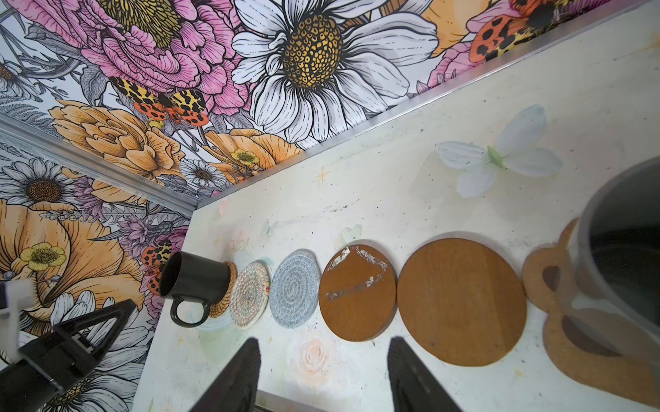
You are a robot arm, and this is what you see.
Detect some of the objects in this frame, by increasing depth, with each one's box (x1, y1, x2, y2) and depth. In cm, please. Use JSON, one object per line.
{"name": "round wooden board", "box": [397, 238, 526, 366], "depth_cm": 21.9}
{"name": "round wooden board", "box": [319, 245, 396, 342], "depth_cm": 28.7}
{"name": "gray woven coaster", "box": [270, 249, 320, 328], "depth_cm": 35.0}
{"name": "black mug", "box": [160, 252, 230, 328], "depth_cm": 40.8}
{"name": "beige woven coaster", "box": [210, 261, 237, 318], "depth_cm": 46.5}

